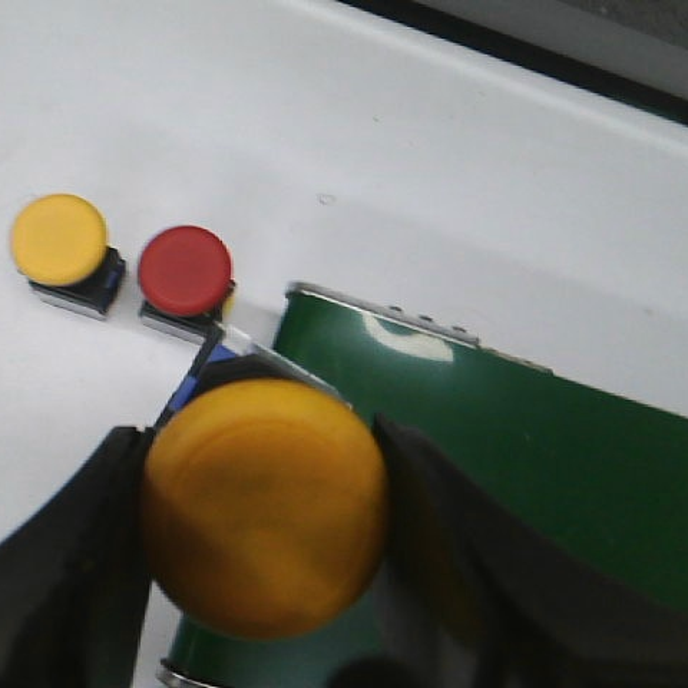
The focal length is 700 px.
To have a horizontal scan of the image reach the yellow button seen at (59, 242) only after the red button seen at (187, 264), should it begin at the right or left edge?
right
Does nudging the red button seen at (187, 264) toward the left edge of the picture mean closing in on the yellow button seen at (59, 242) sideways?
yes
